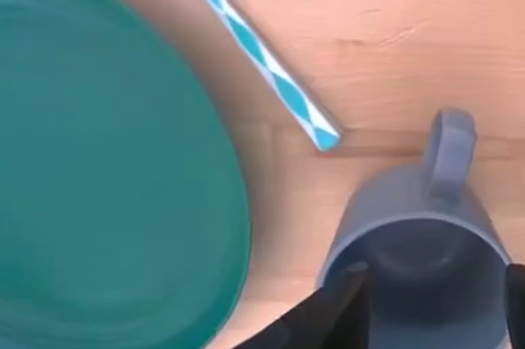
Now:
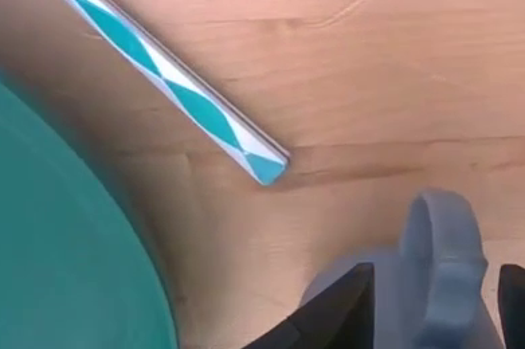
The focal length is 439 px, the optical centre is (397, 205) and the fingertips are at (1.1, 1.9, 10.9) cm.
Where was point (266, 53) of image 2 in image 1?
[337, 61]
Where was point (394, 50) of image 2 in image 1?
[423, 68]
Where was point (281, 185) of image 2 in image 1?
[333, 154]
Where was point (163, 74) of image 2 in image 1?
[269, 67]
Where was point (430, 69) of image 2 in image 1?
[446, 83]
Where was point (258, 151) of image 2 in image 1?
[323, 126]
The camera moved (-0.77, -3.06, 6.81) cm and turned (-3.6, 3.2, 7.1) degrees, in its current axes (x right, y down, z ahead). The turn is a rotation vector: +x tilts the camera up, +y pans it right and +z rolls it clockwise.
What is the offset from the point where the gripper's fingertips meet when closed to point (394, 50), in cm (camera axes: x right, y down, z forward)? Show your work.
In image 1: (423, 68)
Lens distortion: small
Without the rotation = (423, 68) rotated by (3.6, -3.2, -7.1) degrees = (380, 37)
Disparity in x = 380 − 394 = -14 px
Pixels from centre = 380 − 397 = -17 px
Depth = (focal length × move right − pixels from centre × move ahead) ÷ disparity = (439 × (-0.77) − (-17) × 6.81) ÷ (-14) = (-338.03 − (-115.77)) ÷ (-14) = -222.26 ÷ (-14) = 15.9 cm
Right of the camera = (x − centre x) × depth ÷ focal length = (394 − 397) × 15.9 ÷ 439 = -0.1 cm
Down from the camera = (y − centre y) × depth ÷ focal length = (50 − 205) × 15.9 ÷ 439 = -5.6 cm
From the fingertips = (right, down, depth) − fingertips = (-0.1, -5.6, 15.9) − (1.1, 1.9, 10.9) = (-1.2, -7.5, 5.0) cm
Between the fingers? no
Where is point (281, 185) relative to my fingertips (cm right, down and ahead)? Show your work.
In image 1: (333, 154)
Lens distortion: small
Without the rotation = (333, 154) rotated by (3.6, -3.2, -7.1) degrees = (299, 135)
Disparity in y = 135 − 185 = -50 px
Pixels from centre = 135 − 205 = -70 px
Depth = (focal length × move down − pixels from centre × move ahead) ÷ disparity = (439 × (-3.06) − (-70) × 6.81) ÷ (-50) = (-1343.34 − (-476.7)) ÷ (-50) = -866.64 ÷ (-50) = 17.3 cm
Right of the camera = (x − centre x) × depth ÷ focal length = (281 − 397) × 17.3 ÷ 439 = -4.6 cm
Down from the camera = (y − centre y) × depth ÷ focal length = (185 − 205) × 17.3 ÷ 439 = -0.8 cm
From the fingertips = (right, down, depth) − fingertips = (-4.6, -0.8, 17.3) − (1.1, 1.9, 10.9) = (-5.7, -2.7, 6.4) cm
Between the fingers? no
